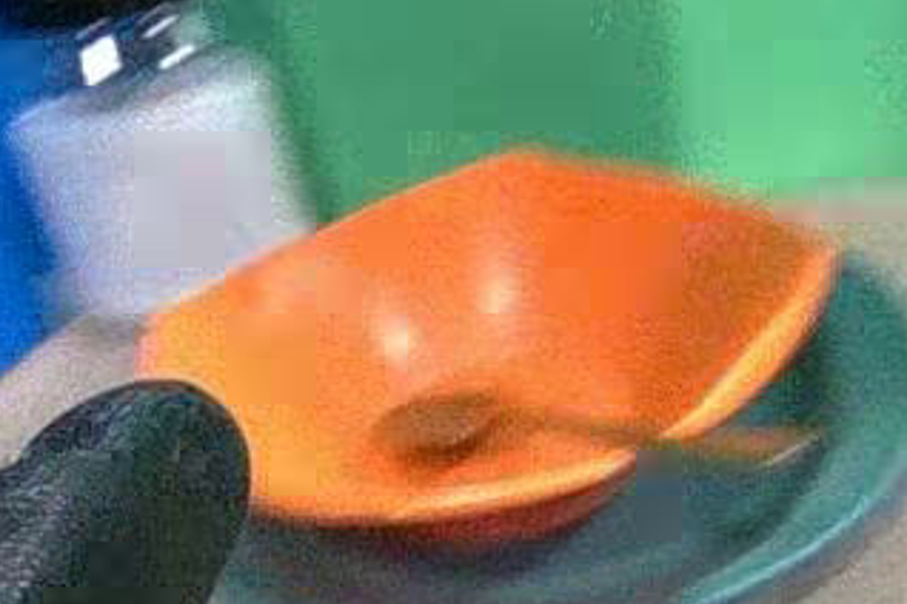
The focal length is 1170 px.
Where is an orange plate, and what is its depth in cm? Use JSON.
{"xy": [546, 280], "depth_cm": 38.3}
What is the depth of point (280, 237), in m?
0.488
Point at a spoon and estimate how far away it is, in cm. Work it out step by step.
Pixel: (437, 423)
Endpoints: (378, 422), (820, 431)
Apparent span = √((820 − 378)² + (431 − 422)²) = 442 px
Physical span ≈ 13.2 cm
Depth = focal length × physical span / apparent span = 1170 × 13.2 / 442 = 34.9 cm
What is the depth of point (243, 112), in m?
0.460
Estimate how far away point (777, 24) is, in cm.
45.5
